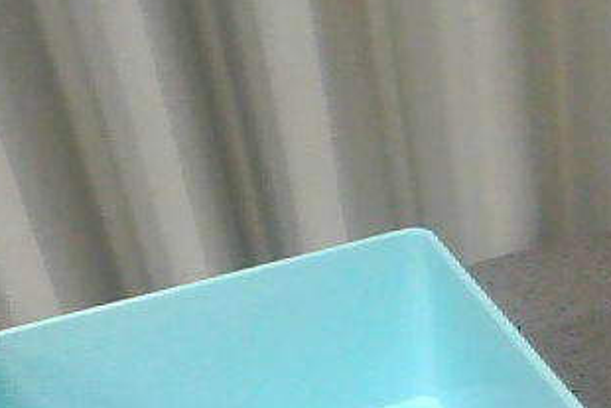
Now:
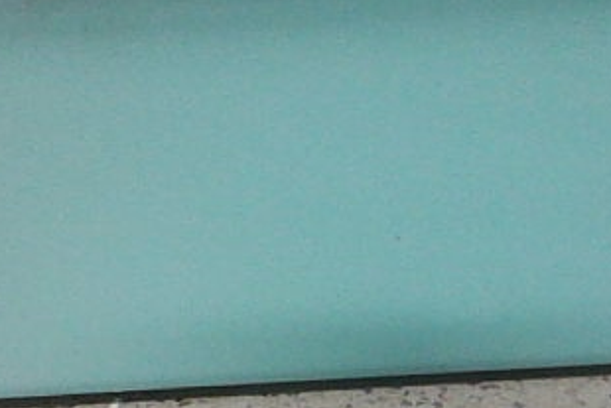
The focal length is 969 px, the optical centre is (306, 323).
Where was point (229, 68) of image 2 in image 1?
out of view
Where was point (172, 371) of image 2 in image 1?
out of view
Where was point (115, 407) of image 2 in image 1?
out of view
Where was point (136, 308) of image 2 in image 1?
out of view
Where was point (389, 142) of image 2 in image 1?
out of view
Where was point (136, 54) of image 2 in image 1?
out of view
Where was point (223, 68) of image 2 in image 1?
out of view
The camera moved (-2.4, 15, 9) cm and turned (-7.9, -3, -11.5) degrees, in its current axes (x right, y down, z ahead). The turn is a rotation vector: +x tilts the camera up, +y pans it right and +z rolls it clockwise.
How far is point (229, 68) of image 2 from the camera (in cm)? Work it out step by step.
In image 1: out of view, so can't triangulate
Depth by eye ≈ 16.3 cm
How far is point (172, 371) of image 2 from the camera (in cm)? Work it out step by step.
In image 1: out of view, so can't triangulate
Depth by eye ≈ 20.8 cm
